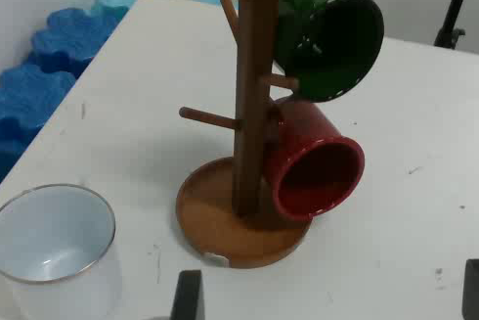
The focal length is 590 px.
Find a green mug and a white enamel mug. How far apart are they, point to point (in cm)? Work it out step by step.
Green mug: pixel (330, 27), depth ~ 50.5 cm
White enamel mug: pixel (50, 238), depth ~ 57.4 cm
Gap in the image plane ~ 31.7 cm
Depth gap = 57.4 - 50.5 = 6.9 cm
Total distance = sqrt(gap in the image plane**2 + depth gap**2) = sqrt(31.7**2 + 6.9**2) = 32.4 cm
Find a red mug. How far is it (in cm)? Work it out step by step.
Position in the image: (313, 168)
Opposite edges: (296, 219), (326, 117)
Apparent size = sqrt((326 - 296)**2 + (219 - 117)**2) = 106 px
Real size ~ 10.3 cm
Depth = focal length * real size / apparent size = 590 * 10.3 / 106 = 57.3 cm
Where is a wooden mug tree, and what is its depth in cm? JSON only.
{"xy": [228, 217], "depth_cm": 62.6}
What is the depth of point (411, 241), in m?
0.633
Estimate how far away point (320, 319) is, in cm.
57.1
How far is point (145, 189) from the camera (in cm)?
66.8
